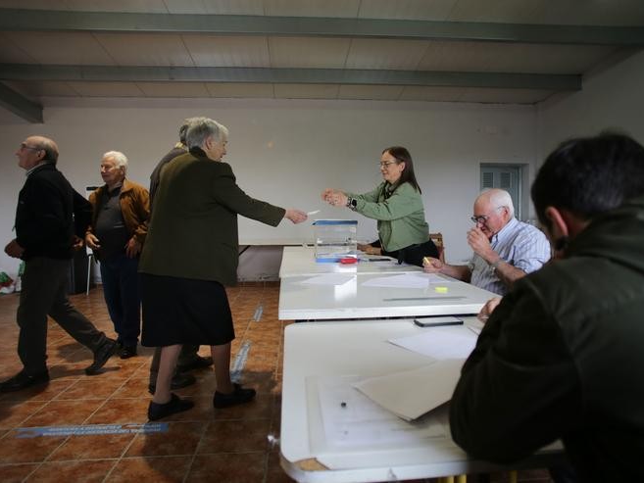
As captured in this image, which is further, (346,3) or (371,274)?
(346,3)

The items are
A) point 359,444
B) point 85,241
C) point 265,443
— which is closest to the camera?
point 359,444

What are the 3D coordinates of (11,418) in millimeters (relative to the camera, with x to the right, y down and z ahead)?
(-1555, 888, 2050)

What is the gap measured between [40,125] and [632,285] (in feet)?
23.5

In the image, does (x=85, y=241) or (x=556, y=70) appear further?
(x=556, y=70)

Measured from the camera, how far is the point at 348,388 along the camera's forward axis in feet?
2.64

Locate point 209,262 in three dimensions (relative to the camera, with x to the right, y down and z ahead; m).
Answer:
(-0.51, 0.09, 1.83)

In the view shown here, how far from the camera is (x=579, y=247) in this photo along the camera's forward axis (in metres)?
0.52

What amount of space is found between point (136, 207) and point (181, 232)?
137cm

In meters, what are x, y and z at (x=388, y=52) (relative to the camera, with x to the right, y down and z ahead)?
(0.76, -2.17, 4.64)

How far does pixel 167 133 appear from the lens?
5.95 metres

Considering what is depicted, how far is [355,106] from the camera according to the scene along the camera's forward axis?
20.1ft

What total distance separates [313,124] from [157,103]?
229cm

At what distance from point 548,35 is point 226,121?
13.7 feet

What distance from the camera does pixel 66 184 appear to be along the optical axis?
2.49 meters

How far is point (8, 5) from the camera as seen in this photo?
3539 mm

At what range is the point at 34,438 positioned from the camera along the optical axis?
1859mm

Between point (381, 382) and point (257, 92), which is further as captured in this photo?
point (257, 92)

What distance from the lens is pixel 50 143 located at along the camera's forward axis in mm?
2491

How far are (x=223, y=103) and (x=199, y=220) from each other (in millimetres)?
4701

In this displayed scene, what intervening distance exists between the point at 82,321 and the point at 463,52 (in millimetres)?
4595

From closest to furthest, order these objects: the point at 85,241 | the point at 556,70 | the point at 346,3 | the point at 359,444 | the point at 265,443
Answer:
the point at 359,444, the point at 265,443, the point at 85,241, the point at 346,3, the point at 556,70

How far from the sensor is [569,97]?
561cm
